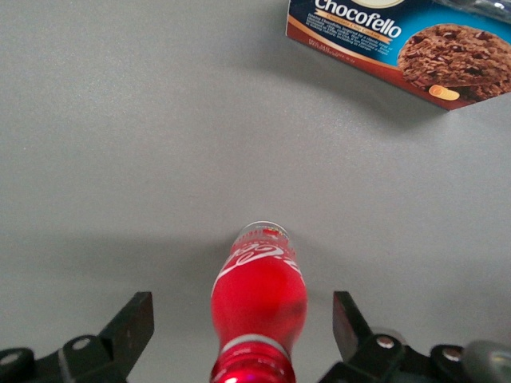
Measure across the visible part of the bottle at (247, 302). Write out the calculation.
Actual size ≈ 4.8 cm
Edges: (211, 302), (306, 303)
Size in the image = √((306 − 211)² + (303 − 302)²) = 95 px
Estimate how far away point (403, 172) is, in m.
0.268
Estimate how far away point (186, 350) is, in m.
0.285
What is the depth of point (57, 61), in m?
0.268
